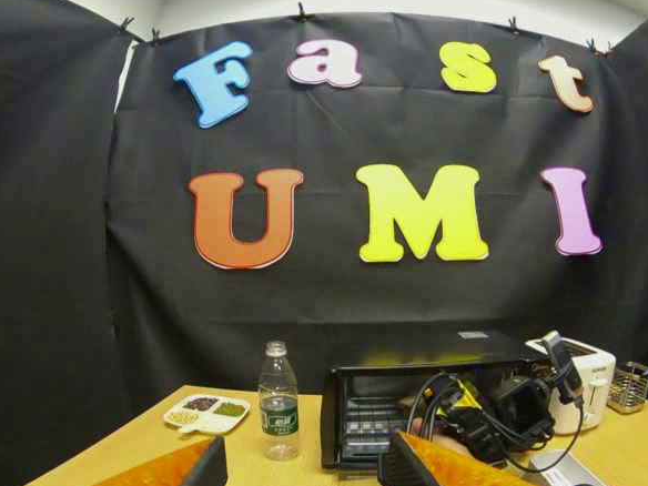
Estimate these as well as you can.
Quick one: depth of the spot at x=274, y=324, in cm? 84.6cm.
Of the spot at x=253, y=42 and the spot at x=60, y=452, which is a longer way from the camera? The spot at x=253, y=42.
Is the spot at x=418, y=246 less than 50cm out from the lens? No.
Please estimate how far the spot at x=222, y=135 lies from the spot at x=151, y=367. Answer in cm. 75.7cm.
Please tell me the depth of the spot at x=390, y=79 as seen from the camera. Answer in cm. 97.2cm.
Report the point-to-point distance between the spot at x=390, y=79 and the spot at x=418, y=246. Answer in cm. 59.2cm.
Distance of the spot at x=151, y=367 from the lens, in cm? 82.8cm.
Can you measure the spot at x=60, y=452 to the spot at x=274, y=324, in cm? 68.3cm.
